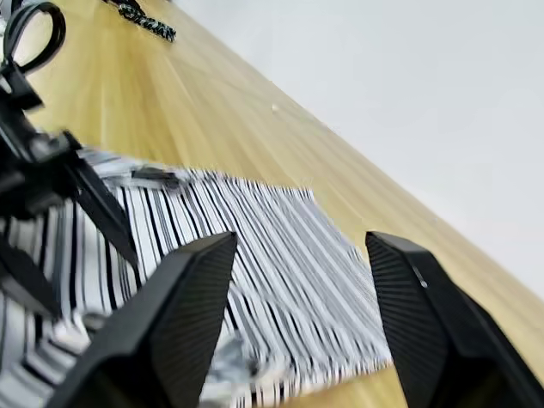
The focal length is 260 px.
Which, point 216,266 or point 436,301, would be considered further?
point 216,266

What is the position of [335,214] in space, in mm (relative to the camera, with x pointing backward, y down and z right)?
(-427, 17, 105)

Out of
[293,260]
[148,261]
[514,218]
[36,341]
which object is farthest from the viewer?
[514,218]

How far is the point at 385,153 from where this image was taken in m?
0.77

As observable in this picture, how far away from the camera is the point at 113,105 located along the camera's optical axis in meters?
0.39

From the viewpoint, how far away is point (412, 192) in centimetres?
71.7

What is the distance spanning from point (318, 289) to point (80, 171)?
0.748 ft

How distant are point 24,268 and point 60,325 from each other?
0.128ft

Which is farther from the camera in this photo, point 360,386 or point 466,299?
point 360,386

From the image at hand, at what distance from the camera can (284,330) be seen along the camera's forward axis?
8.35 inches

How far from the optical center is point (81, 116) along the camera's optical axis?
1.082ft

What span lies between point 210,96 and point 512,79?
2.215 ft

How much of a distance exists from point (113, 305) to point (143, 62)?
0.57 metres

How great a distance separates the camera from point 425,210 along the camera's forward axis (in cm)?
67.6

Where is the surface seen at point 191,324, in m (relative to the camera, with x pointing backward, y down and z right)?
(-0.064, 0.030, -0.020)

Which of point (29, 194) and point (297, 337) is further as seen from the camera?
point (297, 337)

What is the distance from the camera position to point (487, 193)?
604 millimetres

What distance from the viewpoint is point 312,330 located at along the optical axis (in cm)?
22.5

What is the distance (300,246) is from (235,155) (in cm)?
20.1

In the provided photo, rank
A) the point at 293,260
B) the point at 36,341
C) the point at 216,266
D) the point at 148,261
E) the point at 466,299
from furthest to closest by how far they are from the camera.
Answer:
the point at 293,260, the point at 148,261, the point at 36,341, the point at 216,266, the point at 466,299

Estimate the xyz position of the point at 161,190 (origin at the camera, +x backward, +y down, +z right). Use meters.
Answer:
(-0.280, -0.014, -0.117)

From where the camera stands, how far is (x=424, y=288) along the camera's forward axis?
0.202 feet

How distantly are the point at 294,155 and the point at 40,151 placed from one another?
0.44m
